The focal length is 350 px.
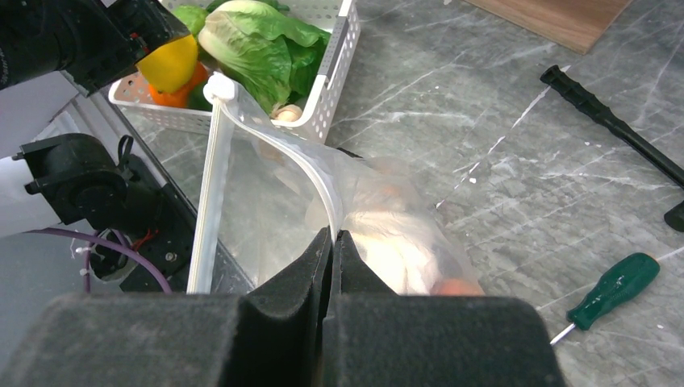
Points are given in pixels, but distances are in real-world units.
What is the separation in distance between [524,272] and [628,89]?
9.04 inches

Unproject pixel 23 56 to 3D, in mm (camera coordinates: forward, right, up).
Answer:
(256, -239, 100)

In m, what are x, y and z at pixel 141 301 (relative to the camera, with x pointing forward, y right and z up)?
(0.033, -0.020, -0.010)

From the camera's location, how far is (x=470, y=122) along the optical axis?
40.2 centimetres

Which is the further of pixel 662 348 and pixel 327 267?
pixel 662 348

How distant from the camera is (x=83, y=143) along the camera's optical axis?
36.3cm

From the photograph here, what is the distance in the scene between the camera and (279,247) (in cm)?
41.1

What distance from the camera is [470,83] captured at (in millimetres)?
418

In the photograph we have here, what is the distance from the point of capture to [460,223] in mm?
368

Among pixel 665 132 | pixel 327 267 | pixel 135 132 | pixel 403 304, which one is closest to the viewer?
pixel 403 304

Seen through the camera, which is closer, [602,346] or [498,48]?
[602,346]

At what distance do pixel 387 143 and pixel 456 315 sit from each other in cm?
39.6

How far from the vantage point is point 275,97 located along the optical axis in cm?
42.6

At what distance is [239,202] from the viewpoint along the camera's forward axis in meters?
0.44

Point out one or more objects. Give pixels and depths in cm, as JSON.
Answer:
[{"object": "green screwdriver", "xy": [614, 291], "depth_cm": 29.7}]

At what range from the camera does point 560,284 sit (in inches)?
12.86

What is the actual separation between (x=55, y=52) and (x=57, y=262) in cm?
34.5
